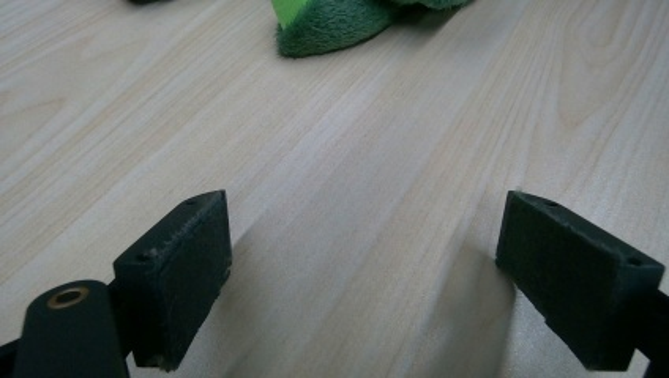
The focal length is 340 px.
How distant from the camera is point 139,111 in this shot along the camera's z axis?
13.0 cm

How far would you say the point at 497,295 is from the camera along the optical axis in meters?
0.098

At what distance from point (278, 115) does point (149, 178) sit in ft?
0.165

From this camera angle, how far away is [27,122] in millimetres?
127

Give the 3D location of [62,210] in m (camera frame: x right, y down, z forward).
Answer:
(-0.089, 0.007, 0.111)

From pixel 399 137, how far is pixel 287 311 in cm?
7.1

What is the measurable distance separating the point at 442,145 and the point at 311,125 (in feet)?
0.158

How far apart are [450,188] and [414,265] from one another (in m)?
0.030

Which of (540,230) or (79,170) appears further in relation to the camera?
(79,170)

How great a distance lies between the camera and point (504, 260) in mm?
97

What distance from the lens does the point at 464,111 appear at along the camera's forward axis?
0.429 ft

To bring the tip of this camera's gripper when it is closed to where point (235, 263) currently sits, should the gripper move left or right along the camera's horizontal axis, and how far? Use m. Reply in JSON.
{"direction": "left", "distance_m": 0.039}

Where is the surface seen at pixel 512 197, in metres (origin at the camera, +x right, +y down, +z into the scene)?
(0.043, 0.002, 0.084)

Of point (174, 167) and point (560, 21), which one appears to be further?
point (560, 21)

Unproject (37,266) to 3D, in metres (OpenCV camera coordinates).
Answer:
(-0.089, 0.023, 0.102)

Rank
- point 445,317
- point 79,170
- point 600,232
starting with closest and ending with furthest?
point 600,232 < point 445,317 < point 79,170

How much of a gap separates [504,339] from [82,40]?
0.649 feet

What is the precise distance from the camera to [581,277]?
0.212 feet

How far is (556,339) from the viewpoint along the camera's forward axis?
3.66 inches

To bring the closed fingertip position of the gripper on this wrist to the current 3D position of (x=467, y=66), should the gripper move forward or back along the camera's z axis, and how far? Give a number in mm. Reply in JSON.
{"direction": "forward", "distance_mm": 28}

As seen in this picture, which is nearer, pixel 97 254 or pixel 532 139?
pixel 97 254

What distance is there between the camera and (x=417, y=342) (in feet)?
0.304

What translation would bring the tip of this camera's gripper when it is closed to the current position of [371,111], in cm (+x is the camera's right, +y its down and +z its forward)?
(0.4, -3.7, 1.7)

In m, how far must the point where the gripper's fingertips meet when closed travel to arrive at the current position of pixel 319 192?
0.016

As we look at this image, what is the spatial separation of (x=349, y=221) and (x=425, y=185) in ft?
0.095

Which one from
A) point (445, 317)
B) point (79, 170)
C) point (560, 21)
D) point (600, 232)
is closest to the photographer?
point (600, 232)

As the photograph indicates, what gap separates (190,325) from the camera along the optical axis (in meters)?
0.067
